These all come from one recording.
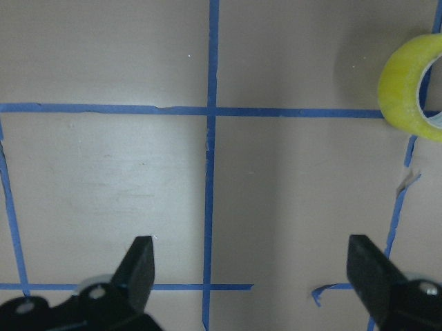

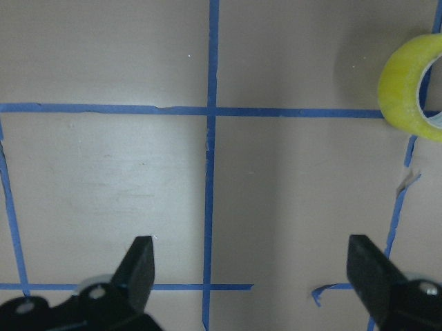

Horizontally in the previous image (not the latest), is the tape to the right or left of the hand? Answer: right
